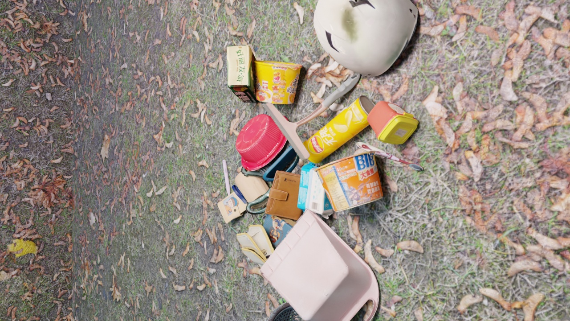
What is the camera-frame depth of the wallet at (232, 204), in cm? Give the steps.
Opposite edges: (232, 186), (246, 210)
True span across the line of sight ≈ 9.2 cm
Apparent span = sqrt((246 - 232)^2 + (210 - 186)^2) = 28 px
Focal length ≈ 410 px
Distance from the camera = focal length * true span / apparent span = 410 * 9.2 / 28 = 134.7 cm
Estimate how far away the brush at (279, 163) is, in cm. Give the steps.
Opposite edges: (295, 151), (266, 181)
True span across the line of sight ≈ 12.0 cm
Apparent span = sqrt((295 - 266)^2 + (181 - 151)^2) = 42 px
Distance from the camera = focal length * true span / apparent span = 410 * 12.0 / 42 = 117.1 cm
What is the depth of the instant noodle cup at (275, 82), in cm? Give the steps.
Opposite edges: (254, 66), (302, 66)
True span across the line of sight ≈ 13.4 cm
Apparent span = 302 - 254 = 48 px
Distance from the camera = focal length * true span / apparent span = 410 * 13.4 / 48 = 114.5 cm
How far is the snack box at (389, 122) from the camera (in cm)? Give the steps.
Opposite edges: (369, 112), (409, 137)
True span across the line of sight ≈ 10.7 cm
Apparent span = sqrt((409 - 369)^2 + (137 - 112)^2) = 47 px
Distance from the camera = focal length * true span / apparent span = 410 * 10.7 / 47 = 93.3 cm
